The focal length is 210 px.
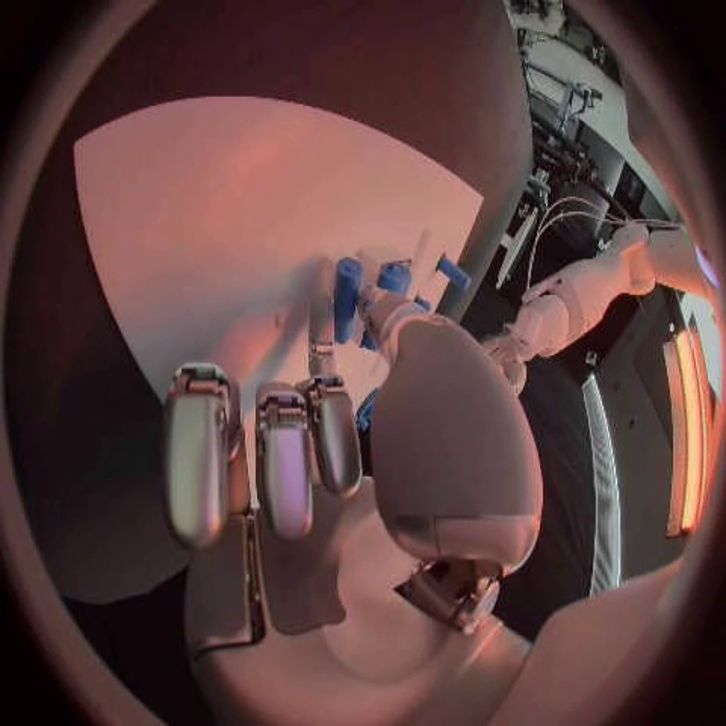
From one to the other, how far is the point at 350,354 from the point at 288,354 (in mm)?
84

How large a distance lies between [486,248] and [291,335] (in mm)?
515

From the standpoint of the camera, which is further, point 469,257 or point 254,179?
point 469,257

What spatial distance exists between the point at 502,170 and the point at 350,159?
356 mm

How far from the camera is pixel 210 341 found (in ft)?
0.310

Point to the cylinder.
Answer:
(351, 292)

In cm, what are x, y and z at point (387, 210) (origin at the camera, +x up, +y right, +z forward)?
(9.3, 2.2, 13.9)

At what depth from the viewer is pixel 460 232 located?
0.255 meters

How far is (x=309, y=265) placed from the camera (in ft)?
0.390

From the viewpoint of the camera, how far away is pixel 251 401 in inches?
5.59

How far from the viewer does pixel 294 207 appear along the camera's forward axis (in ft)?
0.300

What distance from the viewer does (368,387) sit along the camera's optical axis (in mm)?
330

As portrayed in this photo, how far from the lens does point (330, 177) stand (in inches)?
3.73

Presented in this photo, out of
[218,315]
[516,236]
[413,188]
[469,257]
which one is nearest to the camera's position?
[218,315]

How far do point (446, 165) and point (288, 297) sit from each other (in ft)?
0.592

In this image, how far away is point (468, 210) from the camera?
0.235m

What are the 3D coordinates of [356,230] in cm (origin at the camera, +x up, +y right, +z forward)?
(7.3, -0.2, 13.0)

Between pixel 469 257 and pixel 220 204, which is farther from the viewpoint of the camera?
pixel 469 257
